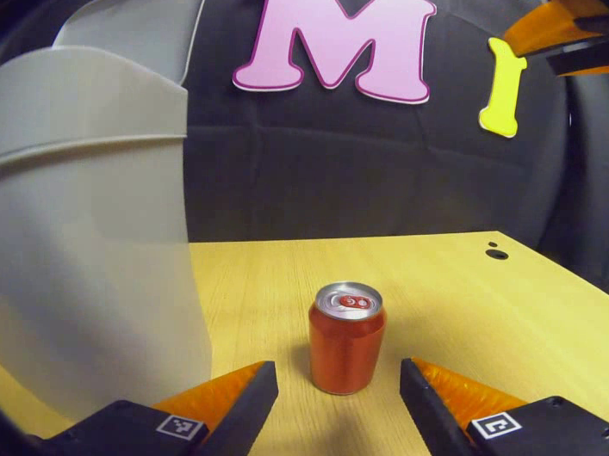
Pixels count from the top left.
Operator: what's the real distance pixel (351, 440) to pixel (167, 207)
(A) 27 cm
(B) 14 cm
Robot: A
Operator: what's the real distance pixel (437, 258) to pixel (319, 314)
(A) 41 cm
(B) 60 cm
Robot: A
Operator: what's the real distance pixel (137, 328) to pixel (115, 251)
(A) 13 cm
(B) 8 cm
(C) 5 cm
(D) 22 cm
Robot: C
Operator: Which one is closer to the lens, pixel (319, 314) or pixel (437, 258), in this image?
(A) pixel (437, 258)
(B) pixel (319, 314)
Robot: B
